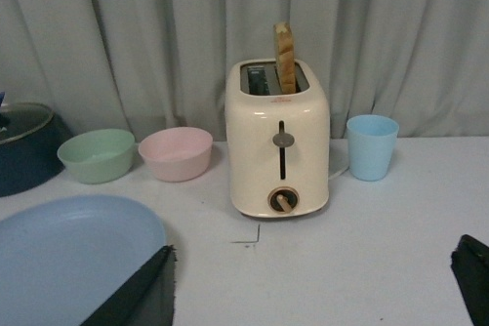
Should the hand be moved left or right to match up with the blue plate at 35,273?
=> left
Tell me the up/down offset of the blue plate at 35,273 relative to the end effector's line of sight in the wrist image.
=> 25.7 cm down
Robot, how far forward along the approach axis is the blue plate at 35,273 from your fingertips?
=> 23.6 cm
